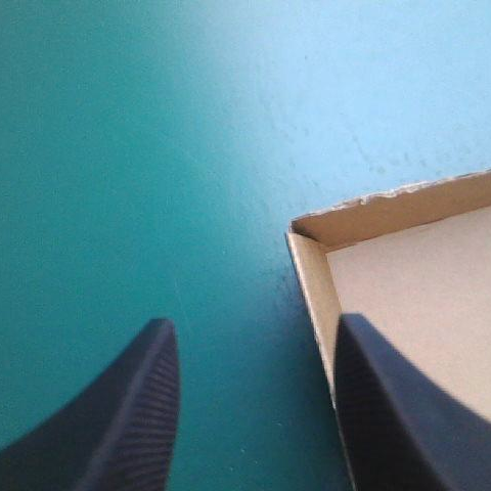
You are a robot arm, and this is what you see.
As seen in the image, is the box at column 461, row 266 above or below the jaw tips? The box at column 461, row 266 appears above the jaw tips in the image.
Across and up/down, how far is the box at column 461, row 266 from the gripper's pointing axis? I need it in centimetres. The in-plane displacement from the gripper axis to the box at column 461, row 266 amounts to 13 cm right and 7 cm down.
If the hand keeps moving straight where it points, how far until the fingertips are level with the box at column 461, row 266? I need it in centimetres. Depth-wise, along the approach, the box at column 461, row 266 lies in front of the fingers by 19 cm.
